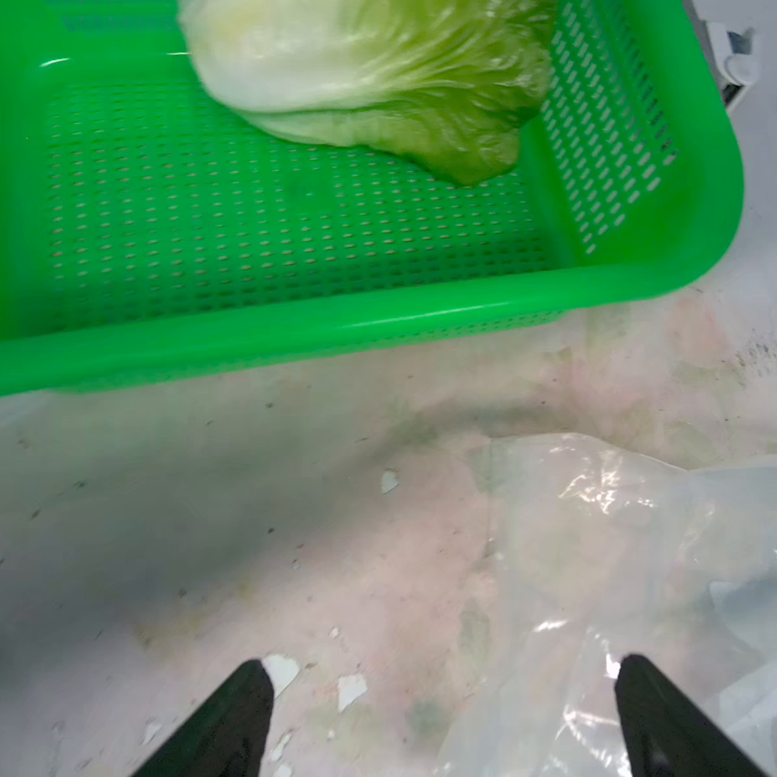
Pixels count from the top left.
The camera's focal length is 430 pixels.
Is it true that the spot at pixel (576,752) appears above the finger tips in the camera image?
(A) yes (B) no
(B) no
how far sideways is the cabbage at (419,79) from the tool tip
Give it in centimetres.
left: 1 cm
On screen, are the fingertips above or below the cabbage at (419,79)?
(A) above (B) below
(B) below
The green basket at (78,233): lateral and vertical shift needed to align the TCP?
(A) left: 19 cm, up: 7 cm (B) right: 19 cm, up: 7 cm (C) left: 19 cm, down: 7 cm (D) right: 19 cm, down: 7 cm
(A) left: 19 cm, up: 7 cm
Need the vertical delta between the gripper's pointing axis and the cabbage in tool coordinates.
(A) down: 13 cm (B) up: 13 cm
(B) up: 13 cm
